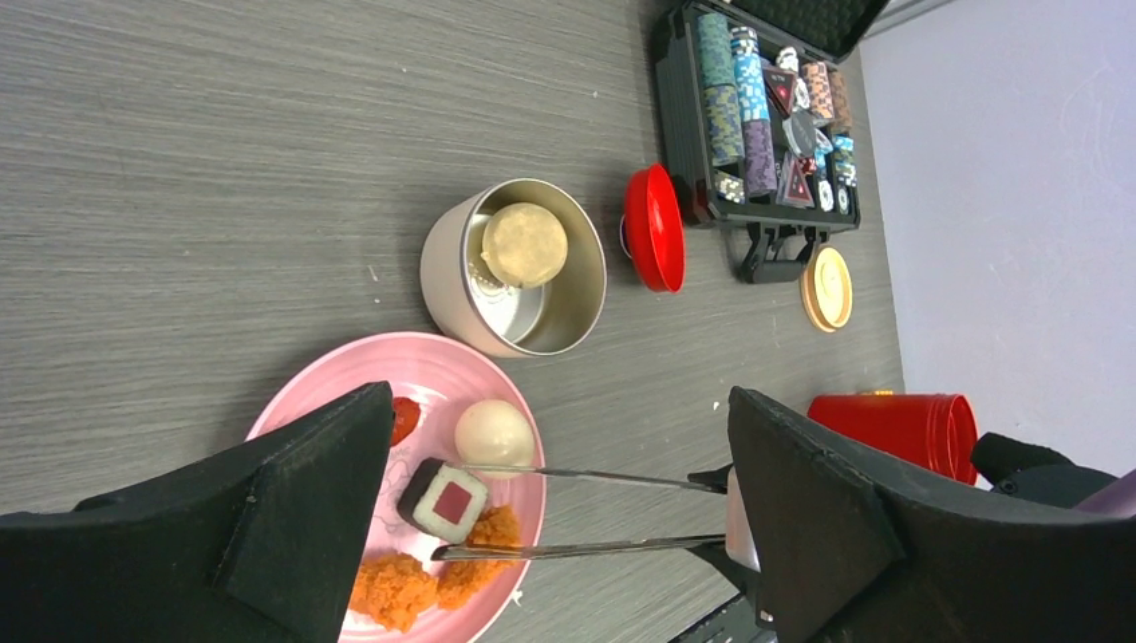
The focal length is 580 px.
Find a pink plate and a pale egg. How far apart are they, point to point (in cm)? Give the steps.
Pink plate: pixel (432, 367), depth ≈ 36.8 cm
Pale egg: pixel (494, 441), depth ≈ 36.8 cm
Offset in the image plane ≈ 6.2 cm
Depth offset = 36.8 − 36.8 = 0.0 cm
Distance = √(offset in the image plane² + depth offset²) = √(6.2² + 0.0²) = 6.2 cm
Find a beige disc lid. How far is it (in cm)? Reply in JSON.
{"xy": [825, 280], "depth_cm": 74.5}
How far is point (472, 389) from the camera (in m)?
0.39
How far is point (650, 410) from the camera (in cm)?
52.3
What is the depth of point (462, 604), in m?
0.36
